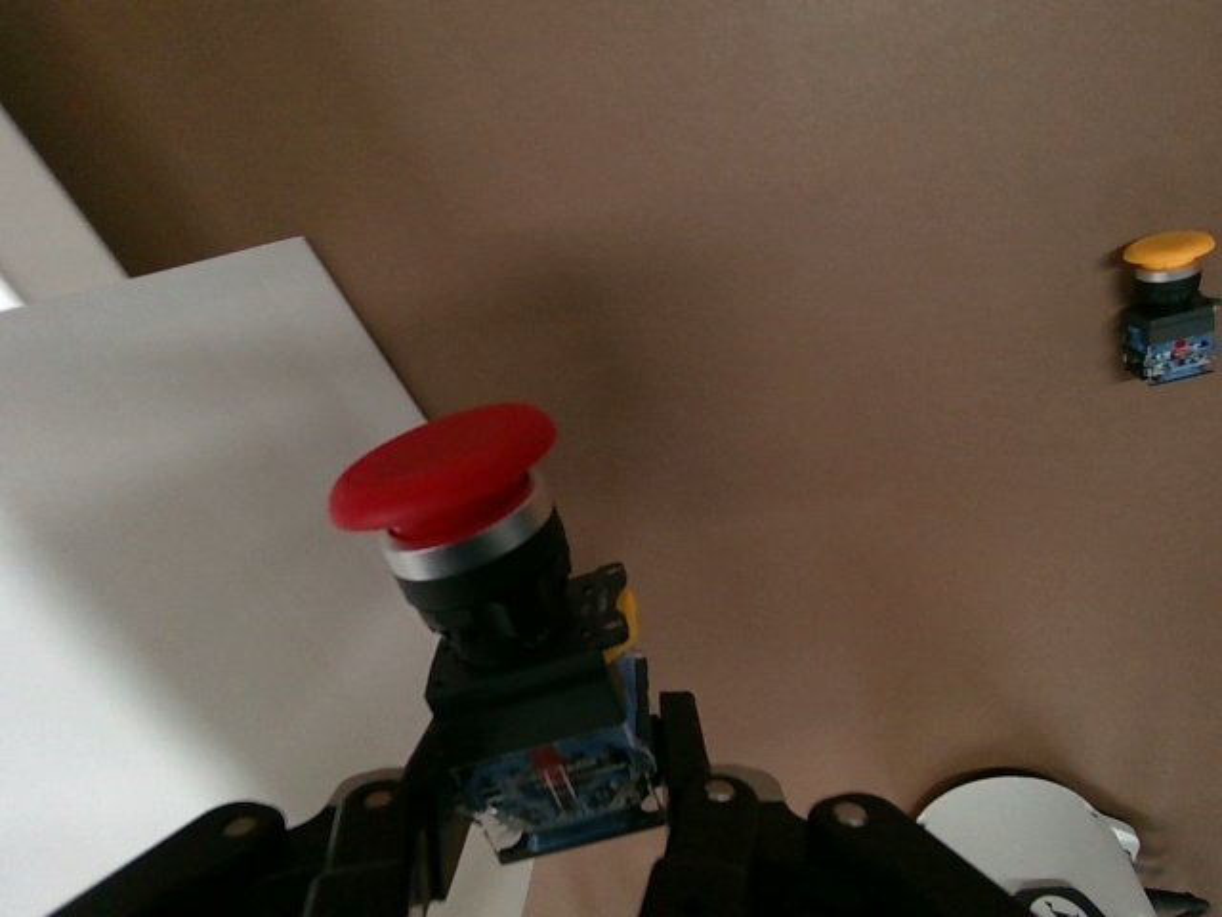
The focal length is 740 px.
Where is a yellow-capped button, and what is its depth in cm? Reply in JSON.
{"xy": [1169, 249], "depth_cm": 38.6}
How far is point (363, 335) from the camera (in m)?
0.474
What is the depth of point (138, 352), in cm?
30.1
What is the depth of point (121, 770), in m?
0.251
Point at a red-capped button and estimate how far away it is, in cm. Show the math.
Pixel: (447, 478)
Edge pixels: (348, 528), (552, 426)
Apparent span = √((552 − 348)² + (528 − 426)²) = 228 px
Actual span ≈ 3.7 cm
Distance from the camera = focal length × actual span / apparent span = 740 × 3.7 / 228 = 12.0 cm
